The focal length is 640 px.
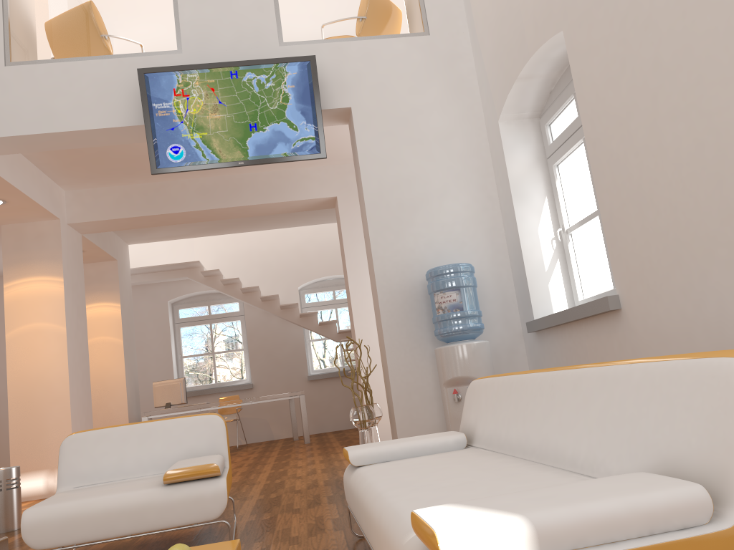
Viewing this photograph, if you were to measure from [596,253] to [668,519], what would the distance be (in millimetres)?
4043

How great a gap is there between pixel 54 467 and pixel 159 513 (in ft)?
14.7

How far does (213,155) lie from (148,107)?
61 cm

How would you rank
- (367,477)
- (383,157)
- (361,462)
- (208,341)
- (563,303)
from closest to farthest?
(367,477), (361,462), (563,303), (383,157), (208,341)

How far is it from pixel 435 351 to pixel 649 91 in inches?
94.6

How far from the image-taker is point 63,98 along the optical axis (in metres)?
5.10

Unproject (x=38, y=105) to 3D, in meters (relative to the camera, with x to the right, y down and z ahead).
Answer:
(-2.62, -1.35, 5.07)

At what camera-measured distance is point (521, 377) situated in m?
2.43

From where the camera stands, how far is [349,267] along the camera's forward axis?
7575mm

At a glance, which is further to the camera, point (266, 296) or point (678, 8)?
point (266, 296)

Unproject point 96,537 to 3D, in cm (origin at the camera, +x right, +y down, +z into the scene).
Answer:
(-123, 120, 289)

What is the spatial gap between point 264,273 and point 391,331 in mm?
6764

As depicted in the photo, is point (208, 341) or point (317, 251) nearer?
point (317, 251)

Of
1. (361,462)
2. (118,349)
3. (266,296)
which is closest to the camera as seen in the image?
(361,462)

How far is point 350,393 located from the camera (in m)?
11.2

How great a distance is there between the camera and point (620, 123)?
3.31 meters

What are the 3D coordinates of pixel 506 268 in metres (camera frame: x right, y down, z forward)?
(1.14, -0.06, 5.19)

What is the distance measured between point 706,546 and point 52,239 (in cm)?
731

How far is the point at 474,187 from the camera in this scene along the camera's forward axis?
5.29 metres

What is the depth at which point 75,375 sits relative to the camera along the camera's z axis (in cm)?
706

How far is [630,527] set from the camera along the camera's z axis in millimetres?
1155

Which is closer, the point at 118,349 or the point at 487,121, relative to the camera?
the point at 487,121

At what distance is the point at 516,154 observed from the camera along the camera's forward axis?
199 inches
